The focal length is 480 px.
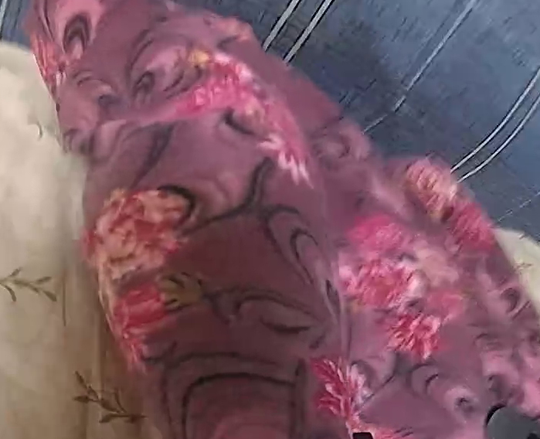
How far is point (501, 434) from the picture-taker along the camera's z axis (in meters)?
0.138

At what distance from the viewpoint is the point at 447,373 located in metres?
0.145

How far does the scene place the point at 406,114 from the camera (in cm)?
32.9

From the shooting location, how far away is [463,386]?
0.474 ft

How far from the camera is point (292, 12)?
10.52 inches

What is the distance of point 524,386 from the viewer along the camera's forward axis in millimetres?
159

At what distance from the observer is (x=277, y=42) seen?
280 millimetres

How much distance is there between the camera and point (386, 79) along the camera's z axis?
0.307 metres
